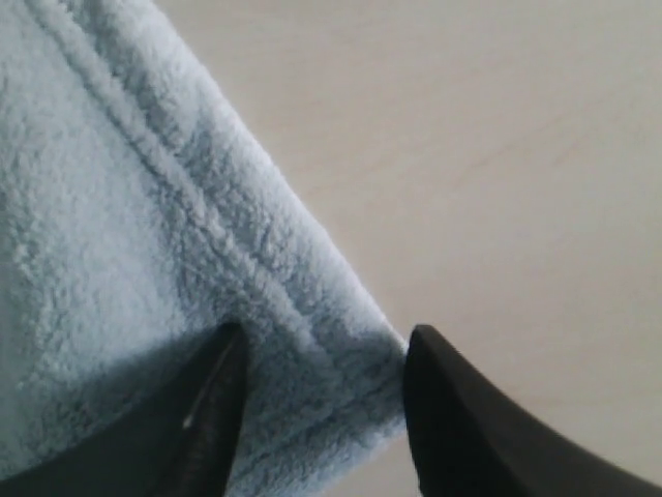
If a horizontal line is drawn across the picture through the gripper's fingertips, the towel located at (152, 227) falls above it.
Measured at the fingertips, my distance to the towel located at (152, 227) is 0.05 meters.
